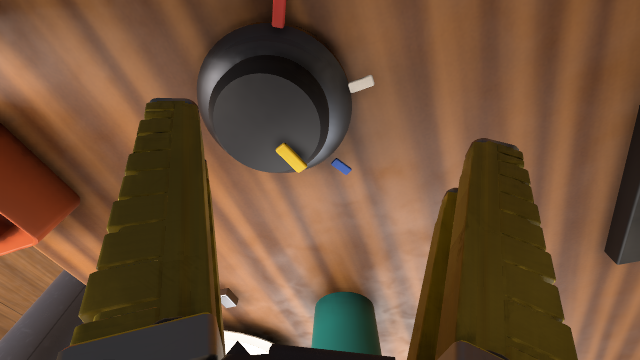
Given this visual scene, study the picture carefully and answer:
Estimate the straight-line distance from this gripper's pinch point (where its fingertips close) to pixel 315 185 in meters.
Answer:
0.14

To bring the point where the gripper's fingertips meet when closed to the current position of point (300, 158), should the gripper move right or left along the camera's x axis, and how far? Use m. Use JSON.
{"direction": "left", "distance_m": 0.020}

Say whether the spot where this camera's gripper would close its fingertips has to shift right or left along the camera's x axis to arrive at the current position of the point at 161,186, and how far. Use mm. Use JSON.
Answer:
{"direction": "left", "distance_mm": 51}

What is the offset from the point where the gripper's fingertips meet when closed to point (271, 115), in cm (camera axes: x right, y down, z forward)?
(-3.9, -3.2, 5.3)

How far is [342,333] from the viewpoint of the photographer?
34.2cm

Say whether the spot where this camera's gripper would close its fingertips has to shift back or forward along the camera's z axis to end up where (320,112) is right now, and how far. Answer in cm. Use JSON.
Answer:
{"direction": "forward", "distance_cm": 5.7}

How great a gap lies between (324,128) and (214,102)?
7.8 cm

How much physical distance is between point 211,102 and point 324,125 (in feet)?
0.26

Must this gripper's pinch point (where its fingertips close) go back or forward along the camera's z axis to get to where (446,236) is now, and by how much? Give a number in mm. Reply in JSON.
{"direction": "back", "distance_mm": 21}

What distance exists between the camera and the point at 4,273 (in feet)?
5.52

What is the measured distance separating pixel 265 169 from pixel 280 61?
0.263ft

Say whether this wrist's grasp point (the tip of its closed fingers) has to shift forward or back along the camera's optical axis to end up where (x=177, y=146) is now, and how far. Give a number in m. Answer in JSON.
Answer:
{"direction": "back", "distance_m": 0.046}

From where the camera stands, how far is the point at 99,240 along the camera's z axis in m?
0.35

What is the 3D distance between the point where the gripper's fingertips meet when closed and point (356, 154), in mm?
125

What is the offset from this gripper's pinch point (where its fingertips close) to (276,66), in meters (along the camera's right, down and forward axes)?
(-0.034, -0.062, 0.044)

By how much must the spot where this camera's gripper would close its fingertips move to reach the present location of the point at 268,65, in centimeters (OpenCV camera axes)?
(-3.9, -6.2, 4.3)

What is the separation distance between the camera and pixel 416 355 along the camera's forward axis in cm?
8.7

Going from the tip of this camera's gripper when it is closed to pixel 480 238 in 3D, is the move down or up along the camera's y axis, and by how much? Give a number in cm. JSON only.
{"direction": "down", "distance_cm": 2.8}

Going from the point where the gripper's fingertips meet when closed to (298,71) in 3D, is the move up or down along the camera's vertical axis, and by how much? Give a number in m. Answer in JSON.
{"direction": "up", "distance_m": 0.060}

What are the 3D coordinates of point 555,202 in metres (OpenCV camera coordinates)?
(0.233, 0.022, 0.292)
